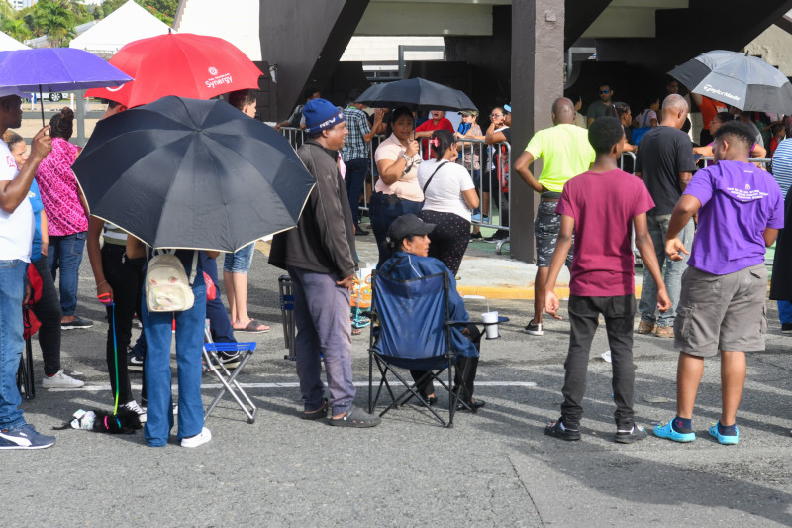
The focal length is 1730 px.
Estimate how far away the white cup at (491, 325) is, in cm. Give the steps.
Edges: (489, 311), (494, 339)
Actual span ≈ 18.0 cm
Span in the image = √((494 - 489)² + (339 - 311)²) = 28 px
Distance from the camera = focal length × actual span / span in the image = 1730 × 18.0 / 28 = 1112.1 cm
